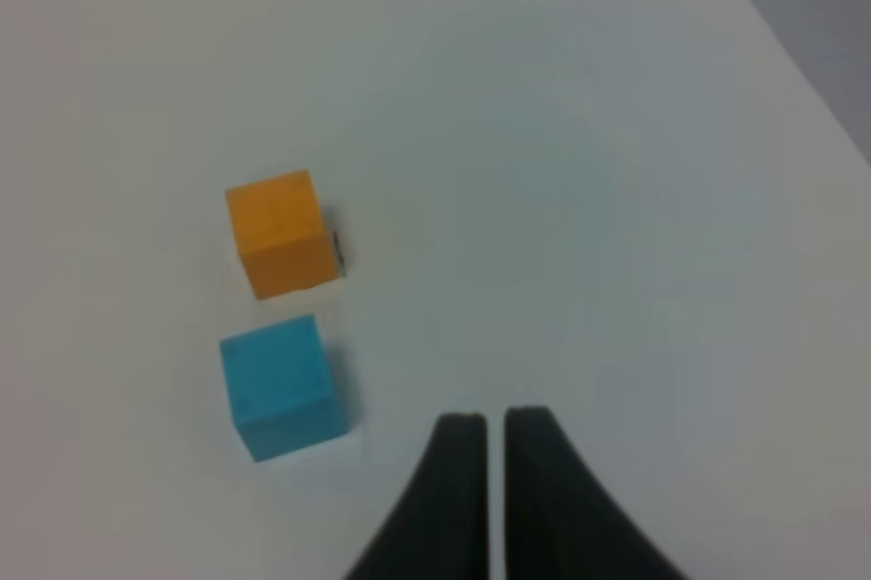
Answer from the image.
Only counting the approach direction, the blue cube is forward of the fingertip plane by 8.2 inches.
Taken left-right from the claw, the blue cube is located 2.9 inches to the left.
